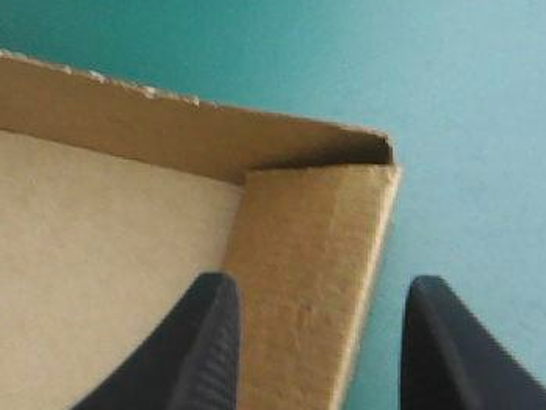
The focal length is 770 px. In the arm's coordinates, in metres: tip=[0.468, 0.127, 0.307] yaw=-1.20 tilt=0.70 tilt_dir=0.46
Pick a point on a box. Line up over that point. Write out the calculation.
Box: pixel (19, 210)
Where the gripper would land: (338, 362)
Gap right in the image ≈ -0.149 m
Gap up in the image ≈ 0.069 m
Image right, in the arm's axes = (cos(yaw), sin(yaw)) = (cos(-1.20), sin(-1.20)) = (0.362, -0.932)
Image up, in the arm's axes = (-sin(yaw), cos(yaw)) = (0.932, 0.362)
Move = gap right · image right + gap up · image up = -0.149 · (0.362, -0.932) + 0.069 · (0.932, 0.362) = (0.010, 0.164) m
Goal = tip + move = (0.468, 0.127) + (0.010, 0.164) = (0.478, 0.291) m
Length of the move = √(0.010² + 0.164²) = 0.164 m
Lined up already (within 0.02 m)? 0.164 ≥ 0.02, so no
